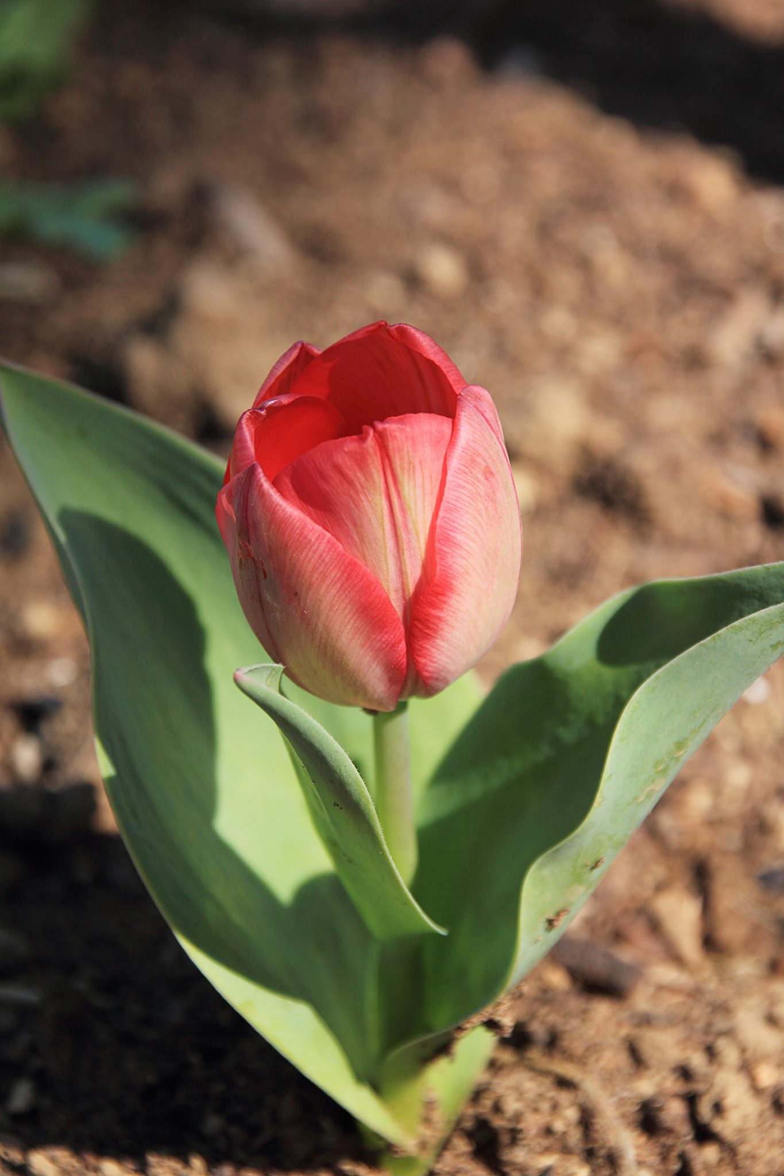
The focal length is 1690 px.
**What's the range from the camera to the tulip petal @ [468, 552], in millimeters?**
262 millimeters

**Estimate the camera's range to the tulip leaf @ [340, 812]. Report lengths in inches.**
10.8 inches

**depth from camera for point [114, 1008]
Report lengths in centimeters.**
39.0 centimeters

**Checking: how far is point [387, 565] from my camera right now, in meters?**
0.262 meters

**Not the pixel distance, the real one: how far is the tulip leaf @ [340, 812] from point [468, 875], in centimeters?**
5.4 centimeters

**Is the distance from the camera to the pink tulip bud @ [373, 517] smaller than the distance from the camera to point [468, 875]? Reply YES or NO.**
YES

